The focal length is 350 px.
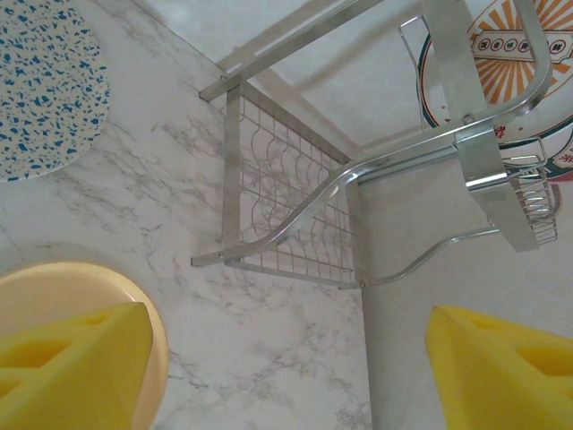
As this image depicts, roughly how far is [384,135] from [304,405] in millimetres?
576

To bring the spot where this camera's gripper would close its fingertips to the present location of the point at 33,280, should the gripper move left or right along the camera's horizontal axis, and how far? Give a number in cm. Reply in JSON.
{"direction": "left", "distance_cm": 22.1}

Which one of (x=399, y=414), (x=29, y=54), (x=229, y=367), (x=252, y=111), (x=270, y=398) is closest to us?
(x=29, y=54)

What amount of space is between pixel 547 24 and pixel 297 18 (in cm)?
31.7

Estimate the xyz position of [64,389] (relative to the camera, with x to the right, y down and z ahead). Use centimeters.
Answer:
(-3.9, 3.1, 6.2)

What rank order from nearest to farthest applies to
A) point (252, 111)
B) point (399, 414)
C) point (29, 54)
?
point (29, 54) < point (252, 111) < point (399, 414)

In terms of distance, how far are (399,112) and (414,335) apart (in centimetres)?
48.3

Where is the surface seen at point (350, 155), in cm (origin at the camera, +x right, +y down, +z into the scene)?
(15.7, -14.0, 84.5)

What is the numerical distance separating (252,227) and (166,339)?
0.235 meters

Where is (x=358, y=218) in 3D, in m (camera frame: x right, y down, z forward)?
(0.163, 0.011, 0.785)

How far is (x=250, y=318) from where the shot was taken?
518 mm

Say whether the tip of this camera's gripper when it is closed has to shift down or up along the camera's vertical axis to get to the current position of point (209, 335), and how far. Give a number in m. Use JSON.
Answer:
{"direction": "down", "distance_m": 0.129}

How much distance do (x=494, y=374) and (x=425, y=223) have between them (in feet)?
2.686

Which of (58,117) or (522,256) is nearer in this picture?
(58,117)

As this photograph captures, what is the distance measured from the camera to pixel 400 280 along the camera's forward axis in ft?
2.712

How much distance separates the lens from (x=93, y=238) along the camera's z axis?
1.198 ft

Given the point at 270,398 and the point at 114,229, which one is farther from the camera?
the point at 270,398

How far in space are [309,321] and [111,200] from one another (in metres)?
0.399

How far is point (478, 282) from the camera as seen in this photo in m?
0.723

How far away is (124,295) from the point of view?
361 mm

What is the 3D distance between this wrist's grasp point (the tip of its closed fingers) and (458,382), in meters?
0.043

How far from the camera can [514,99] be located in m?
0.263

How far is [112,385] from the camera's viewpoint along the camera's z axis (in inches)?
3.05

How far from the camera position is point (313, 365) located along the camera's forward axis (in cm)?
61.1

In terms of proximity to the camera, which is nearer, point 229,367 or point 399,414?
point 229,367

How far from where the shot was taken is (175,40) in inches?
20.75

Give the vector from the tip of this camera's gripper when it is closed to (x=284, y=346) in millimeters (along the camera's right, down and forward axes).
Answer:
(-3, 183, 466)
